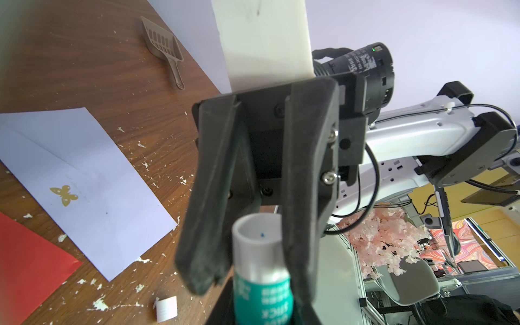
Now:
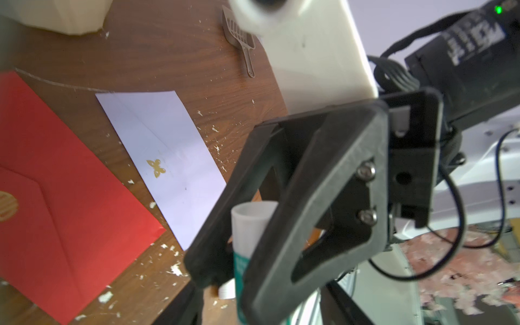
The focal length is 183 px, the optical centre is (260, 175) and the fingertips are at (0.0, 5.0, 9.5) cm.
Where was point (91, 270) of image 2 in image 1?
out of view
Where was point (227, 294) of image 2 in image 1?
[168, 315]
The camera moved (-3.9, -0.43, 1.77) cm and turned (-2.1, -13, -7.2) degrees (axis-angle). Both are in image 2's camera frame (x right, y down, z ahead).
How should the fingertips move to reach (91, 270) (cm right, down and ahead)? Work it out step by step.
Match in image 1: out of view, so can't triangulate
Depth by eye ≈ 18.0 cm
Right of the camera ≈ -16.7 cm
Down from the camera ≈ 8.7 cm
From the fingertips = (right, down, depth) - fingertips = (-16.7, 8.7, 18.0) - (0.0, 5.0, 9.5) = (-16.7, 3.7, 8.5) cm
Between the fingers? no
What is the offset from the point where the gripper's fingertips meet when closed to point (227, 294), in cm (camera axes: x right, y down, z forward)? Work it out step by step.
Match in image 1: (168, 315)
Lens distortion: small
With the camera's turn undone = (168, 315) rotated by (2.1, 13, 7.2) degrees = (203, 284)
Shift in x = 203 - 227 = -24 px
Pixels from centre = 203 - 260 = -57 px
Depth = (focal length * move right - pixels from centre * move ahead) / shift = (183 * (-3.9) - (-57) * 1.77) / (-24) = (-713.7 - (-100.89)) / (-24) = -612.81 / (-24) = 25.5 cm
Right of the camera ≈ -4.6 cm
Down from the camera ≈ 15.4 cm
From the fingertips = (right, down, depth) - fingertips = (-4.6, 15.4, 25.5) - (0.0, 5.0, 9.5) = (-4.6, 10.4, 16.0) cm
Between the fingers? no
